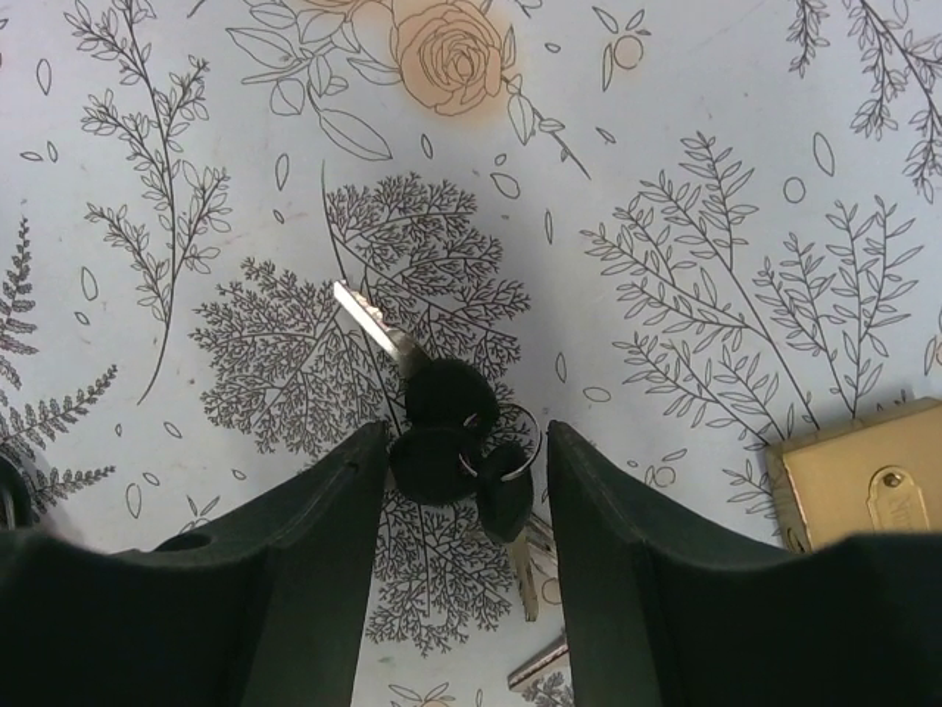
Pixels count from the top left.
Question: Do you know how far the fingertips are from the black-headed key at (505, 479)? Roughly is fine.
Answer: 15 mm

